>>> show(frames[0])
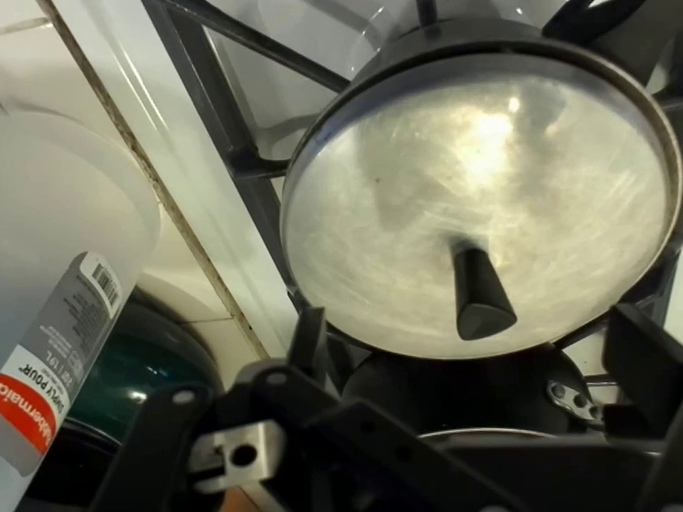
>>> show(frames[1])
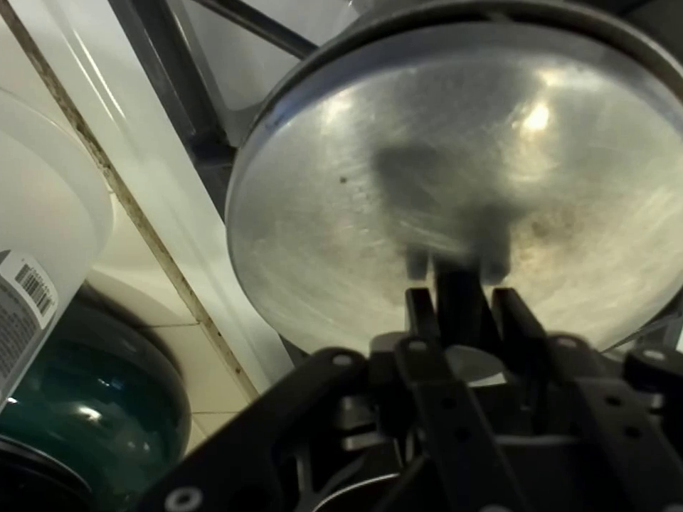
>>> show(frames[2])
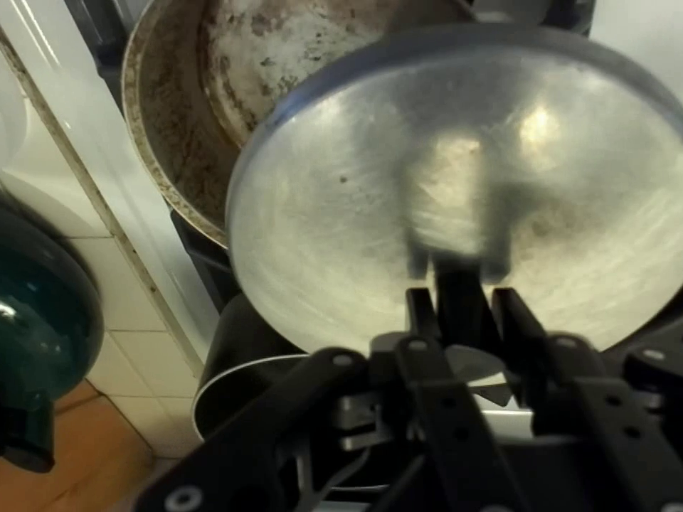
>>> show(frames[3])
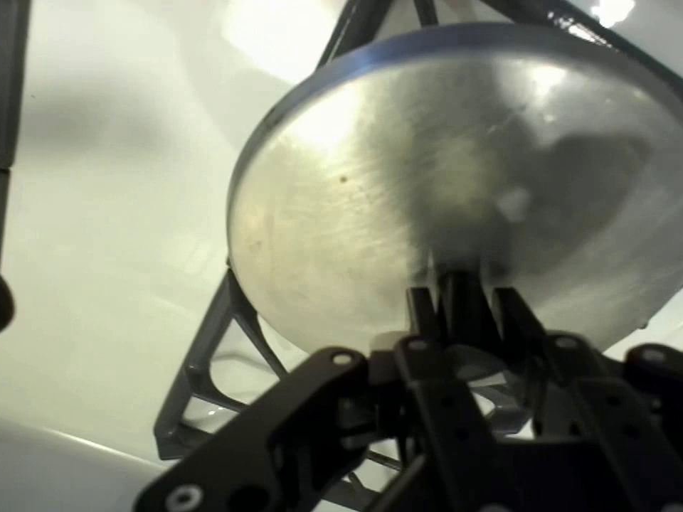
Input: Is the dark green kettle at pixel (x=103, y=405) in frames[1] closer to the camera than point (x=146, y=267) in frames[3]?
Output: Yes.
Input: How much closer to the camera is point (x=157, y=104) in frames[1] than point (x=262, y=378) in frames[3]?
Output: 0.187 m.
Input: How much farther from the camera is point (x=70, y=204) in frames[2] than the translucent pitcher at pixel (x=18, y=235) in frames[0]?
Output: 0.135 m.
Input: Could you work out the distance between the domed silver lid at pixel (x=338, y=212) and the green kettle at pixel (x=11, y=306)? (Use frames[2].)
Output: 0.302 m.
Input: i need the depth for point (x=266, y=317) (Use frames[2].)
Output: 0.193 m.
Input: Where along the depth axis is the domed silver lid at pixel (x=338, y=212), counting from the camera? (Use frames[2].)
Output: 0.153 m.
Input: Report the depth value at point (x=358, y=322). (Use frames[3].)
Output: 0.185 m.
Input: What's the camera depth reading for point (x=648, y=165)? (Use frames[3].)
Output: 0.132 m.
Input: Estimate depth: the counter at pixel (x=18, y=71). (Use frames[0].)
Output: 0.284 m.
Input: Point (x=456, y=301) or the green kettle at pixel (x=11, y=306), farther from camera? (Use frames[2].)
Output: The green kettle at pixel (x=11, y=306).
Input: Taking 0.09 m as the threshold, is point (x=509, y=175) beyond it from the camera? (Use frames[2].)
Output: Yes.
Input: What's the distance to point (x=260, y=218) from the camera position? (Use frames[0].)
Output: 0.341 m.
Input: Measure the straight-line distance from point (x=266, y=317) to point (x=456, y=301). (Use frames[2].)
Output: 0.073 m.
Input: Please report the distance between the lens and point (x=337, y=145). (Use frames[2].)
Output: 0.138 m.
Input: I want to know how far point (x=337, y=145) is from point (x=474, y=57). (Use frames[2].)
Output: 0.040 m.
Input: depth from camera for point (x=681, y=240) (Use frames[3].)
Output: 0.150 m.
